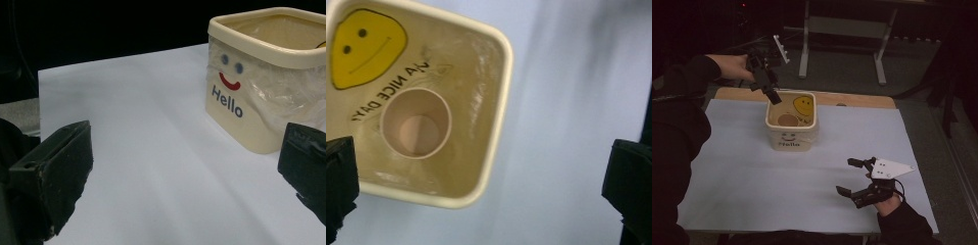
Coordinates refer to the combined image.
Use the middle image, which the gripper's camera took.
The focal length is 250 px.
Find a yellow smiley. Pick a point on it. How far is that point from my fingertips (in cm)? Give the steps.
Where the fingertips would meet: pixel (478, 154), depth: about 11.4 cm
Yellow smiley: pixel (366, 46), depth: about 23.5 cm
Forward = object depth - fingertip depth = 23.5 - 11.4 = 12.1 cm
Right of the fingertips: about -9.5 cm
Down from the fingertips: about -9.4 cm
Straight-line distance = sqrt(forward^2 + right^2 + down^2) = sqrt(12.1^2 + (-9.5)^2 + (-9.4)^2) = 18.0 cm
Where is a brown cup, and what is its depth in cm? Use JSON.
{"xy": [416, 123], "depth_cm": 32.8}
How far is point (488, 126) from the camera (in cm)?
21.3
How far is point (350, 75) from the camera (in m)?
0.244
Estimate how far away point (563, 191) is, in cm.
36.1
